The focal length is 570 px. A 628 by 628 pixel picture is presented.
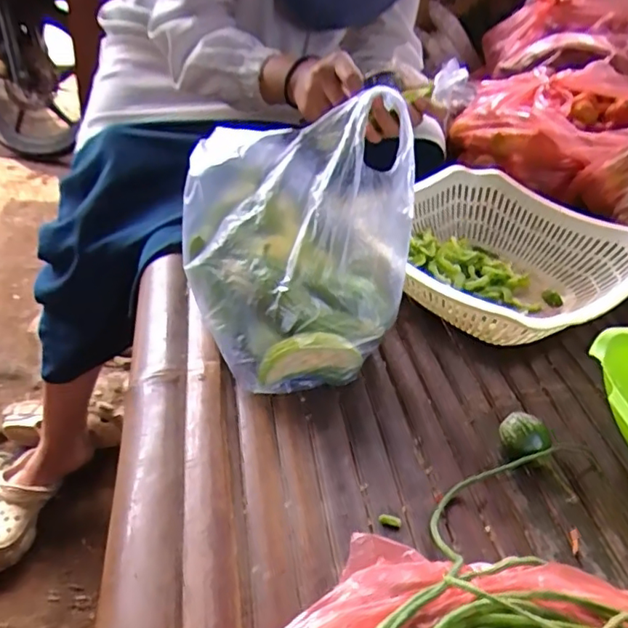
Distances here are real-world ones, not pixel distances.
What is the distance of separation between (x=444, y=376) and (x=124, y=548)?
1.071 feet

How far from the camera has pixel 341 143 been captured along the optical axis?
1.587 ft

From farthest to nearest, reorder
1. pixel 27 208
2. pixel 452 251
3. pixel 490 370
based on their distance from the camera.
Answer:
pixel 27 208
pixel 452 251
pixel 490 370

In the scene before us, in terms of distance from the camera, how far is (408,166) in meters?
0.497

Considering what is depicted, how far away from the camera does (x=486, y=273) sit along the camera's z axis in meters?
0.683

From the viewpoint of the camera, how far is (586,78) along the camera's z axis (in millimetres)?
852

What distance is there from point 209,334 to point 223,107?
41.3cm

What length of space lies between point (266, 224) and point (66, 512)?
825mm

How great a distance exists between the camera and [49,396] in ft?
3.226

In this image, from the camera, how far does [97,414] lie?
3.656 ft

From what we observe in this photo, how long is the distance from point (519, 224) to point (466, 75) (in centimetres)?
31.9

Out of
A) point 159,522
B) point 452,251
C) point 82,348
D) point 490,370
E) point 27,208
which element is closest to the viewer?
point 159,522

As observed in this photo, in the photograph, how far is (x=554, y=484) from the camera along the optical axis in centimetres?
46.8

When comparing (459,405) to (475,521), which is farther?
(459,405)

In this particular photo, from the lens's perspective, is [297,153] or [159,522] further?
[297,153]

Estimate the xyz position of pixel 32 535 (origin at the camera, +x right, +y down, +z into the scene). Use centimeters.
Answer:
(-49.2, 38.6, 99.7)

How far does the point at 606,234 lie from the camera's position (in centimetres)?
69.9

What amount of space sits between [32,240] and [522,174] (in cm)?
126.6

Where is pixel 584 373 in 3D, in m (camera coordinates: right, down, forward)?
(0.282, 0.063, 0.596)

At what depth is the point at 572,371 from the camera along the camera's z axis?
1.959ft

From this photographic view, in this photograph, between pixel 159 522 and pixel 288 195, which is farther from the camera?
pixel 288 195

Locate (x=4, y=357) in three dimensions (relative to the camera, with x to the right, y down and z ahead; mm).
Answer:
(-732, 102, 1351)

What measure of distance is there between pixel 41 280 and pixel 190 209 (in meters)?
0.437
